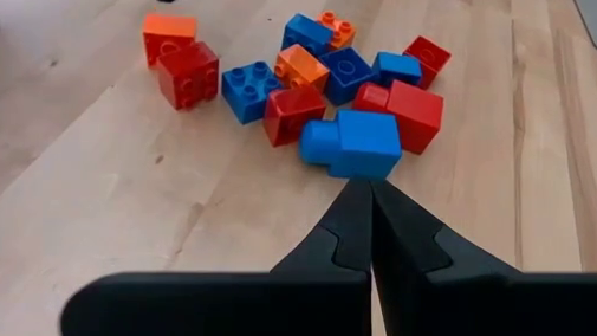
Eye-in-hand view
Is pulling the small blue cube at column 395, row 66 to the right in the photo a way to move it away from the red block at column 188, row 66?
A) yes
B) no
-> A
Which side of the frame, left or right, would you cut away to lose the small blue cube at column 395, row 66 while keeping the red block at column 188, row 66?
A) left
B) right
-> B
